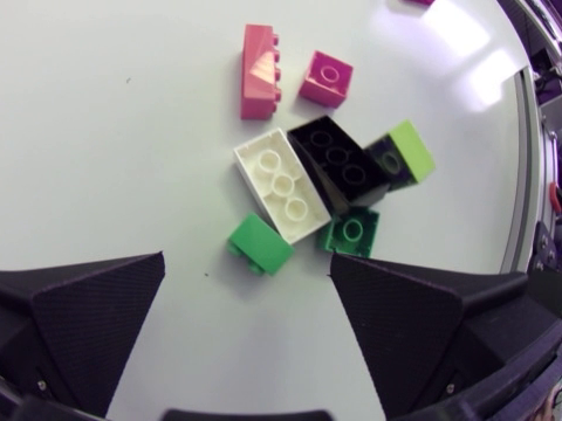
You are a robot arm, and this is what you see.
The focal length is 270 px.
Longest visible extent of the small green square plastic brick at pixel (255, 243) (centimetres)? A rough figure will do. around 3 centimetres
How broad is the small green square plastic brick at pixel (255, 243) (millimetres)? around 20 millimetres
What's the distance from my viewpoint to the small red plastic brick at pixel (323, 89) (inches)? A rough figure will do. around 6 inches
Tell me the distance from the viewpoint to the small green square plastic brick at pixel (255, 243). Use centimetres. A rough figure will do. around 14 centimetres
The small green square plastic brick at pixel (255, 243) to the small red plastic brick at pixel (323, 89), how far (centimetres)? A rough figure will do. around 11 centimetres
